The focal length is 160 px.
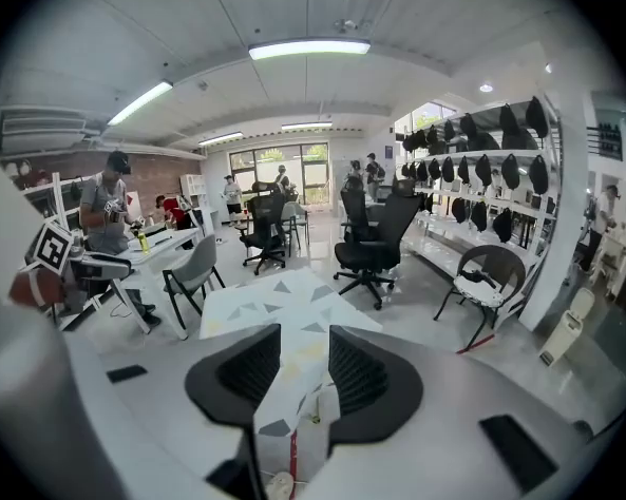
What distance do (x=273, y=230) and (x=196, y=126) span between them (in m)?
3.514

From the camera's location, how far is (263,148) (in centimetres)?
445.6

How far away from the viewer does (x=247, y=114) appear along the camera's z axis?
266.7 centimetres

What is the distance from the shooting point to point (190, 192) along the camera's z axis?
154.30 inches

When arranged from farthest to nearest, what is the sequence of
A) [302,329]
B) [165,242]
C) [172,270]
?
[165,242] → [172,270] → [302,329]

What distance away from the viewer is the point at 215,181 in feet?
15.267

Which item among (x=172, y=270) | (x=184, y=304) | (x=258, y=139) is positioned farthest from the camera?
(x=258, y=139)

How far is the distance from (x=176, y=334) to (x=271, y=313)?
1.379 m

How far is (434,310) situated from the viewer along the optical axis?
127.1cm

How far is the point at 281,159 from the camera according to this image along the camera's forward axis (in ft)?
15.197

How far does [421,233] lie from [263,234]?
9.201 ft

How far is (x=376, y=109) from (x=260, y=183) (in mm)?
3293

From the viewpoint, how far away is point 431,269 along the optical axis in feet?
6.290

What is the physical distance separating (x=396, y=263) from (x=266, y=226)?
1.505m

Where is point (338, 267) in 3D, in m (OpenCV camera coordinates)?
(0.349, 0.239, 2.167)

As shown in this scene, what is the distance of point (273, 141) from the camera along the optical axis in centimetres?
437.1

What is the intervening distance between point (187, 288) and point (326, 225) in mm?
3546

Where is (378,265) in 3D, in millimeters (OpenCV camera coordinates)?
(532, 124, 1243)

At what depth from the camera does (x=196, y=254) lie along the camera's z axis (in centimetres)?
97.9

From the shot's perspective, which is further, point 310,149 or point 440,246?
point 310,149

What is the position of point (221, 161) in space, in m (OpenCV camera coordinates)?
(-3.038, -2.947, 4.425)

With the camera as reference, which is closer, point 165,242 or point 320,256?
point 165,242
